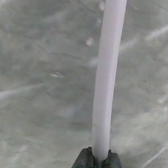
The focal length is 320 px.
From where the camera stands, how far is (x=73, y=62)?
0.145 meters

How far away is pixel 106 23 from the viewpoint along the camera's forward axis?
0.449 ft

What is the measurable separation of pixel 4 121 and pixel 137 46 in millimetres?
70

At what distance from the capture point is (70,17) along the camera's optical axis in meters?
0.135

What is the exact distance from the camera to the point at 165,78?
164 millimetres

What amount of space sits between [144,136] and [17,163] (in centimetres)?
7.1

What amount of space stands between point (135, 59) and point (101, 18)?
0.091ft

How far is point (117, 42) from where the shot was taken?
141 millimetres

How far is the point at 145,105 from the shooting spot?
0.553 feet

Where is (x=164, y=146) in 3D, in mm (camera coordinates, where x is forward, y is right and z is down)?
(188, 49, 38)

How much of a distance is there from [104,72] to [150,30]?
30mm

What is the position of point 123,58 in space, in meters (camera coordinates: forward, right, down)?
(0.151, 0.019, -0.012)

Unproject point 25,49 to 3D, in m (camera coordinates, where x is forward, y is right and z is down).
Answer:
(0.136, -0.023, -0.014)

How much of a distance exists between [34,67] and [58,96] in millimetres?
19

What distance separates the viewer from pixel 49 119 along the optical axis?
0.154 m

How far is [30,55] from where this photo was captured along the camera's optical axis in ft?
0.451

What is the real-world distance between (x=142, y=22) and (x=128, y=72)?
0.025m

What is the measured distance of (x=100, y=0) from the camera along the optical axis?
0.445ft
